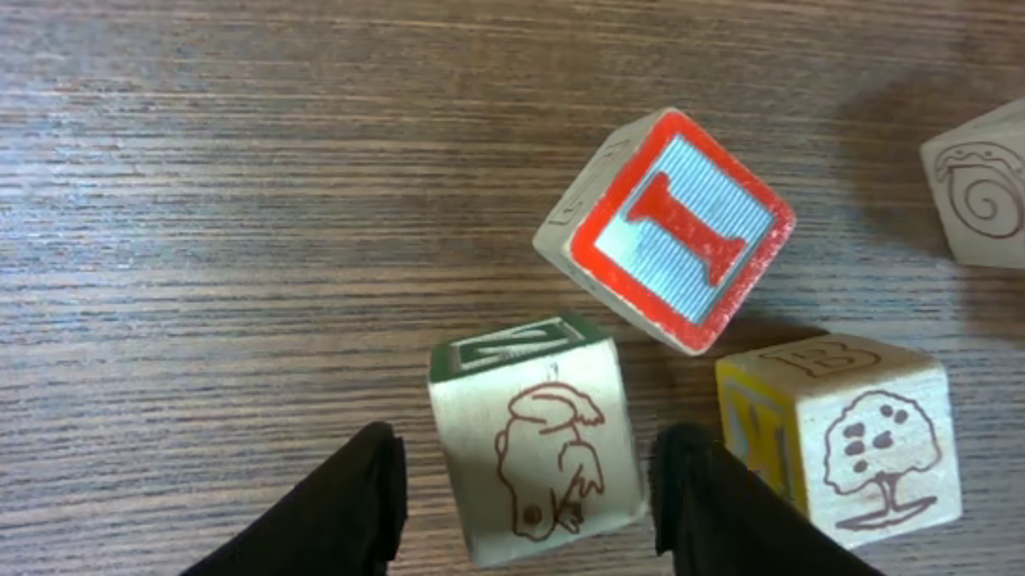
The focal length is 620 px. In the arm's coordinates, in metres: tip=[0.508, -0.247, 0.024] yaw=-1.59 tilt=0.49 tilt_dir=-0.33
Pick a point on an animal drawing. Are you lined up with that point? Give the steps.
Animal drawing: pixel (533, 435)
Spot straight below the gripper: (533, 454)
Gap right in the image ≈ -0.001 m
Gap up in the image ≈ 0.004 m
Image right, in the arm's axes = (cos(yaw), sin(yaw)) = (cos(-1.59), sin(-1.59)) = (-0.019, -1.000)
Image up, in the arm's axes = (-sin(yaw), cos(yaw)) = (1.000, -0.019)
Move = gap right · image right + gap up · image up = -0.001 · (-0.019, -1.000) + 0.004 · (1.000, -0.019) = (0.004, 0.001) m
Goal = tip + move = (0.508, -0.247) + (0.004, 0.001) = (0.512, -0.246) m
Distance to move = √(0.004² + 0.001²) = 0.004 m
Lined up (within 0.02 m)? 0.004 < 0.02, so yes
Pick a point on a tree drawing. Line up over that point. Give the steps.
Tree drawing: pixel (852, 435)
Spot straight below the gripper: (533, 454)
Gap right in the image ≈ 0.055 m
Gap up in the image ≈ 0.001 m
Image right, in the arm's axes = (cos(yaw), sin(yaw)) = (cos(-1.59), sin(-1.59)) = (-0.019, -1.000)
Image up, in the arm's axes = (-sin(yaw), cos(yaw)) = (1.000, -0.019)
Move = gap right · image right + gap up · image up = 0.055 · (-0.019, -1.000) + 0.001 · (1.000, -0.019) = (0.000, -0.055) m
Goal = tip + move = (0.508, -0.247) + (0.000, -0.055) = (0.508, -0.302) m
Distance to move = √(0.000² + (-0.055)²) = 0.055 m
Lined up to begin with (within 0.02 m)? 0.055 ≥ 0.02, so no
